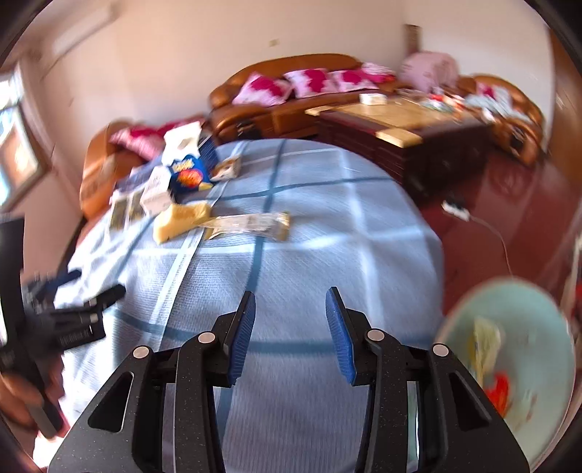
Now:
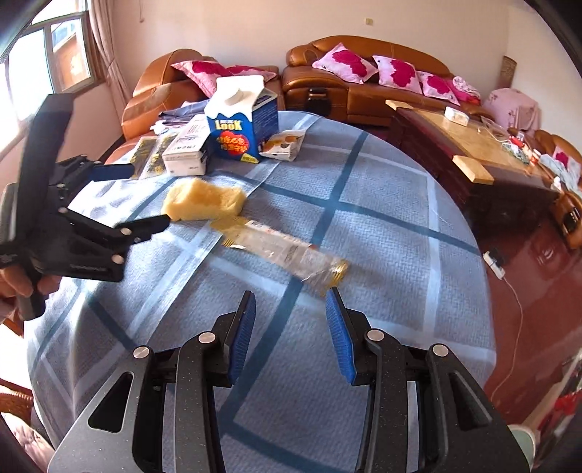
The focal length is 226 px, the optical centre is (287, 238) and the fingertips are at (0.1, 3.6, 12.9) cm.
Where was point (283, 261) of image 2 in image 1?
[246, 226]
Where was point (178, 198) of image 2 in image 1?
[164, 222]
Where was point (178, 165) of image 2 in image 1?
[155, 205]
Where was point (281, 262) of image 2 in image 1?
[246, 227]
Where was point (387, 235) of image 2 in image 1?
[313, 192]
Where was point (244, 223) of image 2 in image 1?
[215, 218]
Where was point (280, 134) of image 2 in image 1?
[222, 162]
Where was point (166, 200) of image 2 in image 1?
[155, 227]
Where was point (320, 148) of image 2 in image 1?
[254, 162]
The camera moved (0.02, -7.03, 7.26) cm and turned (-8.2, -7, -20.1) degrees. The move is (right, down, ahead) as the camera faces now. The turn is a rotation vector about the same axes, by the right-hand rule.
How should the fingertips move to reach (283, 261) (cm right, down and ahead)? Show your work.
Match in image 1: (246, 226)
Lens distortion: small
With the camera's turn undone = (246, 226) rotated by (8.2, 7, 20.1) degrees = (285, 185)
Parallax in y = 185 − 261 = -76 px
Pixels from centre = 185 − 238 = -53 px
Depth = (focal length × move down − pixels from centre × move ahead) ÷ parallax = (226 × (-7.03) − (-53) × 7.26) ÷ (-76) = (-1588.78 − (-384.78)) ÷ (-76) = -1204 ÷ (-76) = 15.8 cm
Right of the camera = (x − centre x) × depth ÷ focal length = (283 − 287) × 15.8 ÷ 226 = -0.3 cm
Down from the camera = (y − centre y) × depth ÷ focal length = (261 − 238) × 15.8 ÷ 226 = 1.6 cm
Offset = (right, down, depth) − fingertips = (-0.3, 1.6, 15.8) − (0.1, 3.6, 12.9) = (-0.4, -2.0, 2.9) cm
Between the fingers? no
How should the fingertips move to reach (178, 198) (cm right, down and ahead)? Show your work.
Match in image 1: (164, 222)
Lens distortion: too large to triangulate
Estimated depth ≈ 19.7 cm
Right of the camera ≈ -10.6 cm
Down from the camera ≈ -3.9 cm
Offset = (right, down, depth) − fingertips = (-10.6, -3.9, 19.7) − (0.1, 3.6, 12.9) = (-10.7, -7.5, 6.8) cm
Between the fingers? no
